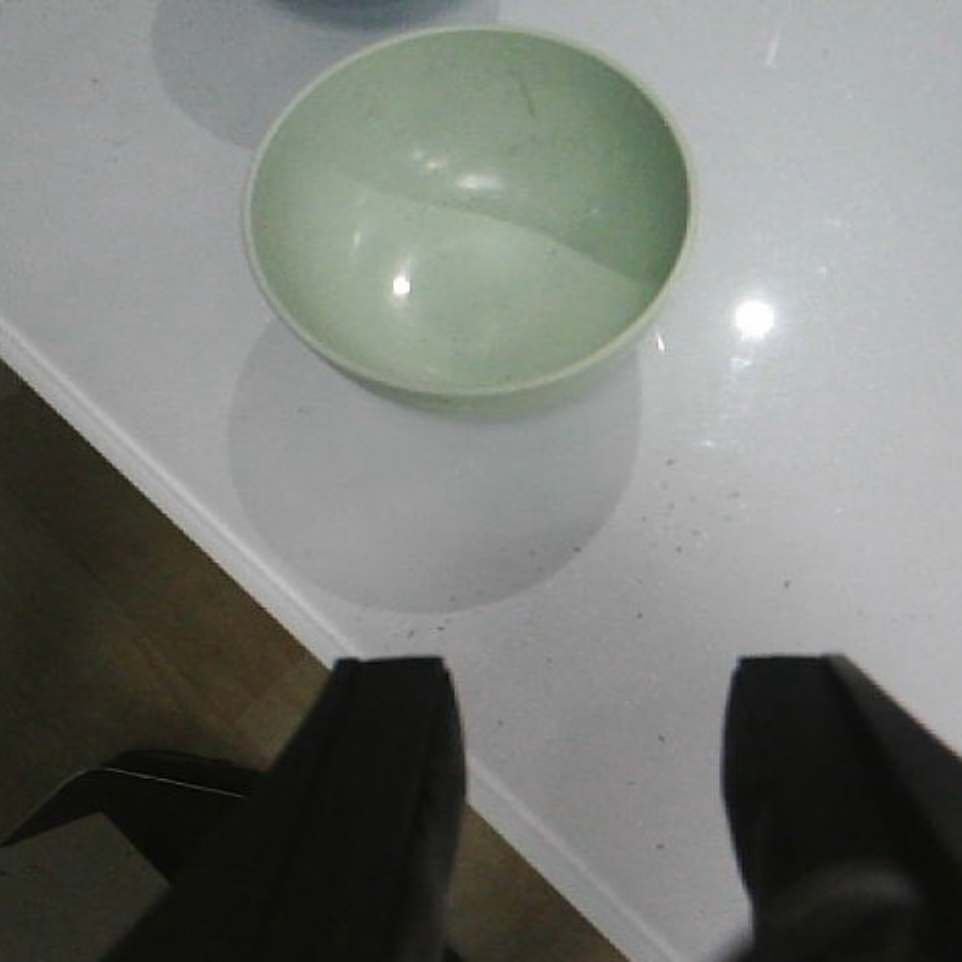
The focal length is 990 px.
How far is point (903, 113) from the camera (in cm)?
38.2
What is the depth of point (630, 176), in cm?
32.0
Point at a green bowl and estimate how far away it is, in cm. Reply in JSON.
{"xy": [469, 194], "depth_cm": 34.4}
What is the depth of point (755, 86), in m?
0.39
